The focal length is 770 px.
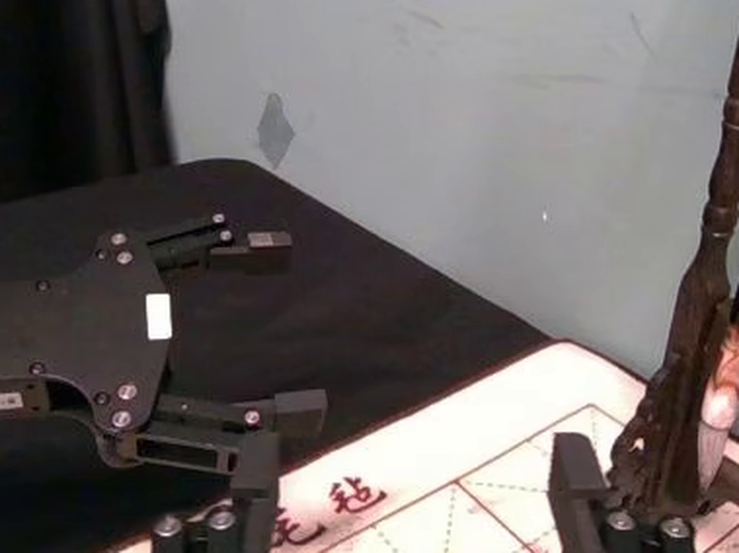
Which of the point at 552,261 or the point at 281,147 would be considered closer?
the point at 552,261

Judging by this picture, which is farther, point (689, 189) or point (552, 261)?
point (552, 261)

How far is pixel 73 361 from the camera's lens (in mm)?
264

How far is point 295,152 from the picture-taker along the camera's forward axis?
70.5 centimetres

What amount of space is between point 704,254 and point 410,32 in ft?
1.038

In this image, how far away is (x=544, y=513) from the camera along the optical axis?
367mm

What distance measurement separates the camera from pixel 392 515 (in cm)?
36.7

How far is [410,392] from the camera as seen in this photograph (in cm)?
44.7

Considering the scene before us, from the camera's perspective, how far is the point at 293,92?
0.676 meters

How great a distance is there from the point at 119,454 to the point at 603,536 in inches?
6.91

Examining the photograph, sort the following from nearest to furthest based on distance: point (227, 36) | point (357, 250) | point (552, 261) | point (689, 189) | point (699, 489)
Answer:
point (699, 489)
point (689, 189)
point (552, 261)
point (357, 250)
point (227, 36)

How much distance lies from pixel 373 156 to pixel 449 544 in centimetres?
33.7

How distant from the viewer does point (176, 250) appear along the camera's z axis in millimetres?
305

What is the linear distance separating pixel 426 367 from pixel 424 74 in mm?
208

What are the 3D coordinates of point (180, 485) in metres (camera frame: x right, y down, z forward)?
(-0.092, 0.102, 0.383)

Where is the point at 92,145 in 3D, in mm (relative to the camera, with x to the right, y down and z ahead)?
(-312, -149, 860)

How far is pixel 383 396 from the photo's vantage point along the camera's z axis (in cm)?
44.3

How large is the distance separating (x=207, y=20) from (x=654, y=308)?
0.537m

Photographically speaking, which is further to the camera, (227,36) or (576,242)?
(227,36)

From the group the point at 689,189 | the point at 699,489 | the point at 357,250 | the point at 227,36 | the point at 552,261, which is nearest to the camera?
the point at 699,489

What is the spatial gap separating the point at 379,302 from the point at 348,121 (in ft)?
0.569

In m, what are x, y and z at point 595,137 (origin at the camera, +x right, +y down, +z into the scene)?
(0.130, -0.080, 0.434)

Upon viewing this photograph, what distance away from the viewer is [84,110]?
84.7cm
